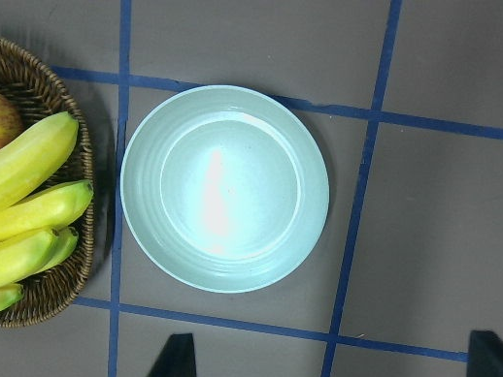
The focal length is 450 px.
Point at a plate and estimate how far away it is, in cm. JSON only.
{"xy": [224, 184], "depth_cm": 44.4}
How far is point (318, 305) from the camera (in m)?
0.48
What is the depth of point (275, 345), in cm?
49.8
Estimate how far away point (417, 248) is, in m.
0.46
